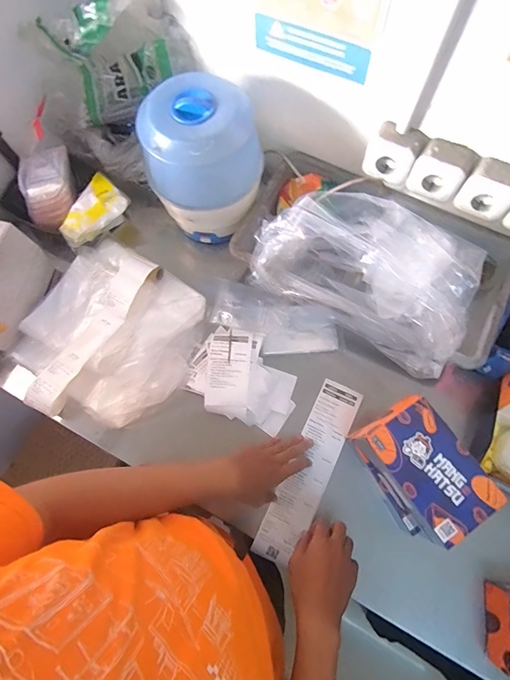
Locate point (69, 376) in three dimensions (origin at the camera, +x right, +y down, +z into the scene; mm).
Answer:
(-346, 67, 691)

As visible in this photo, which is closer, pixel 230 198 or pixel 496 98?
pixel 496 98

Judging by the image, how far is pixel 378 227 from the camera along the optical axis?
65.9cm

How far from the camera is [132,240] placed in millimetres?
916

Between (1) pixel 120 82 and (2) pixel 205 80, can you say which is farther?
(1) pixel 120 82

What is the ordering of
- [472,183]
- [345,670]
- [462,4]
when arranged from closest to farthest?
1. [462,4]
2. [472,183]
3. [345,670]

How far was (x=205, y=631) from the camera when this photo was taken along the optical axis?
0.318 metres

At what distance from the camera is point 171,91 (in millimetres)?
622

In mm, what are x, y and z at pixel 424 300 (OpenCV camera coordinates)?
(282, -66, 615)

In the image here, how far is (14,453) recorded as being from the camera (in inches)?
41.88

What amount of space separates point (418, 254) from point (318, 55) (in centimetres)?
36.5

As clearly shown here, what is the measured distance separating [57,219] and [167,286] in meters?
0.277

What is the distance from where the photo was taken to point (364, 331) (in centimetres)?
68.3

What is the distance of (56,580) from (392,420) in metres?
0.456

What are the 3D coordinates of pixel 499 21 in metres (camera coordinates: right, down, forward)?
(0.300, -0.391, 0.453)

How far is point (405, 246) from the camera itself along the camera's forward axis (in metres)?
0.657

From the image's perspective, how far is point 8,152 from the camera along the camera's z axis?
80.5 centimetres

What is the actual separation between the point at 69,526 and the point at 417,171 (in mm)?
740

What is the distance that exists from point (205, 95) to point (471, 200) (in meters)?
0.485

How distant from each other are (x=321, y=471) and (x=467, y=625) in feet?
1.115

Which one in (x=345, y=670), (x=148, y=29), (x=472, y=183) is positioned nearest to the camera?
(x=472, y=183)

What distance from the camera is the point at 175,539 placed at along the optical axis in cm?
41.6

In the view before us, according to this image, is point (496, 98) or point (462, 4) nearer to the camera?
point (462, 4)
